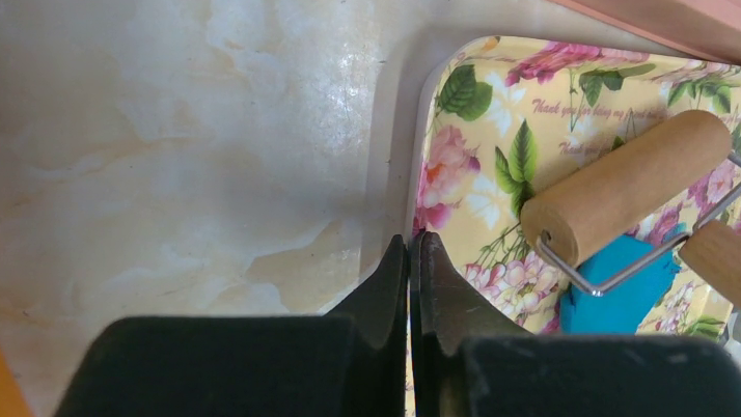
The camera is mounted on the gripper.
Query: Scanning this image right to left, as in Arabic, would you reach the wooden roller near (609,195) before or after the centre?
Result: Before.
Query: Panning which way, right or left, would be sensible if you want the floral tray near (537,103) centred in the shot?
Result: Right.
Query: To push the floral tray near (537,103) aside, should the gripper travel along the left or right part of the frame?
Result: Right.
